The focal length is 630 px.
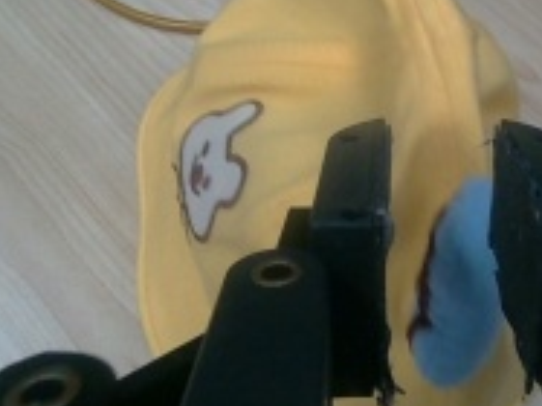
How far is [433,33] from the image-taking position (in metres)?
0.148

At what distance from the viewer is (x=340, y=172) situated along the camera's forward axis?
0.088 metres

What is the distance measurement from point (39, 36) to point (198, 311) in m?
0.157

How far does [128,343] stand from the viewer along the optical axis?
256 mm

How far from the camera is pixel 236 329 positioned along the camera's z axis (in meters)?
0.065

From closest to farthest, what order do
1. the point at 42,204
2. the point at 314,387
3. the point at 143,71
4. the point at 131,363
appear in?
the point at 314,387, the point at 131,363, the point at 42,204, the point at 143,71

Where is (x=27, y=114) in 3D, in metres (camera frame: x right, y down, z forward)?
(-0.104, -0.039, 0.293)

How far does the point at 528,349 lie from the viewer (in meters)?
0.082

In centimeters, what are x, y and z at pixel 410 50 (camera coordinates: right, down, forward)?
(3.4, -3.7, 14.9)

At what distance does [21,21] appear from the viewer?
312 millimetres

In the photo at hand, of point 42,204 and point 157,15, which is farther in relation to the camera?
point 157,15

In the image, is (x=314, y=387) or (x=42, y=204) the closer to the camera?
(x=314, y=387)

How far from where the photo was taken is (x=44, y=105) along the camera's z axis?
0.295 metres

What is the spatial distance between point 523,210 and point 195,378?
0.050 m

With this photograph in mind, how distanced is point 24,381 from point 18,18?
28.6 cm

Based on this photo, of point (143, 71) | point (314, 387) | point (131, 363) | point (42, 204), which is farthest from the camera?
point (143, 71)

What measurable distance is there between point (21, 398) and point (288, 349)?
24 mm

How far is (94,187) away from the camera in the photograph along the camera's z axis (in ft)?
0.918

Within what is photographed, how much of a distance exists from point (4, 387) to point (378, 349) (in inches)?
1.64

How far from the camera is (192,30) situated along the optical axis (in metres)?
0.307

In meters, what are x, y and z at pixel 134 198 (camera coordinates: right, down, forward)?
(-0.055, -0.003, 0.278)
